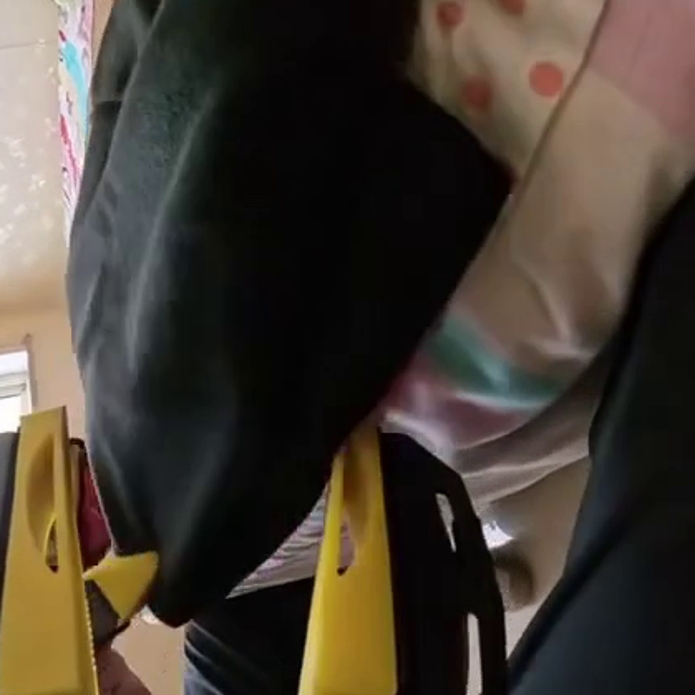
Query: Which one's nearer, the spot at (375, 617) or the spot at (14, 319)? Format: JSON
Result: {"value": "spot at (375, 617)"}
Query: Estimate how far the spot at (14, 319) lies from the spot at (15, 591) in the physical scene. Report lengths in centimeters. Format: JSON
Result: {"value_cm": 230.5}
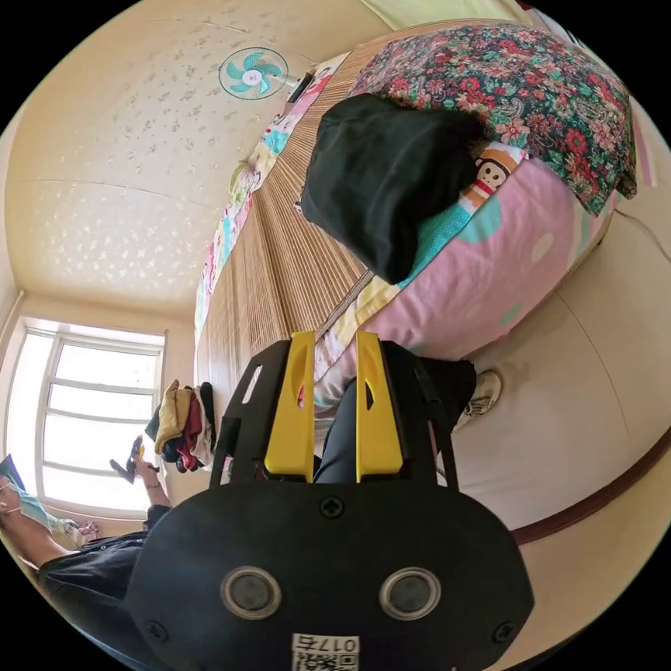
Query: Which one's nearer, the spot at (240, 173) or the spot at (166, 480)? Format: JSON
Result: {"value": "spot at (240, 173)"}
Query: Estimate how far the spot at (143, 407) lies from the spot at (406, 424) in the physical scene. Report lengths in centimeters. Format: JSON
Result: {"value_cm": 242.5}
